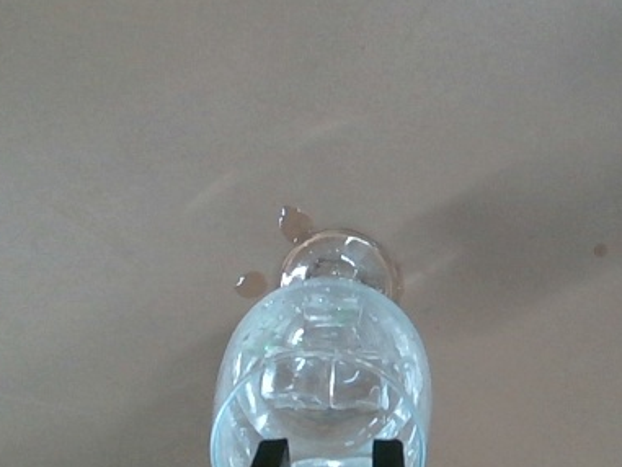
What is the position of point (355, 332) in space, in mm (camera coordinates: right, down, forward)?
(13, 30, 189)

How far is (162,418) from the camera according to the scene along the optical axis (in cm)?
40.3

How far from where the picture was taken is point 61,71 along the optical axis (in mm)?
372

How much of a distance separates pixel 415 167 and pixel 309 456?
0.221 meters

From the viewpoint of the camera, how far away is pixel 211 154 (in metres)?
0.373

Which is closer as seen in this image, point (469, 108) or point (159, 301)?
point (469, 108)

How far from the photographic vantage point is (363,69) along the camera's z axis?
357 mm

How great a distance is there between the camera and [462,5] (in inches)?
13.66

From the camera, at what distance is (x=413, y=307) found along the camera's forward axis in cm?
37.7

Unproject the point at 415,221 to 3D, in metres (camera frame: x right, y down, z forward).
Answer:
(0.062, -0.007, 0.369)

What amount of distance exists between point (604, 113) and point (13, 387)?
1.292 feet

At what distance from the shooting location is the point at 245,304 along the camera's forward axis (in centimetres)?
38.6

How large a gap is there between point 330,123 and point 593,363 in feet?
0.713

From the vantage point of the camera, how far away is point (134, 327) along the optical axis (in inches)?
15.53

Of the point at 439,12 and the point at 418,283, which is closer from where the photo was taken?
the point at 439,12

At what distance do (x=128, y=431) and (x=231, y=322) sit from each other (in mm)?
99

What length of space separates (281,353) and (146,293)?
0.732ft

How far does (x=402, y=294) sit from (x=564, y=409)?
127 mm

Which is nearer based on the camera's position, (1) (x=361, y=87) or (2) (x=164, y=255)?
(1) (x=361, y=87)

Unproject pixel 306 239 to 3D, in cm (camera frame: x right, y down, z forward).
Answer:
(-0.2, 0.3, 37.6)

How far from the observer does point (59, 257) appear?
391mm
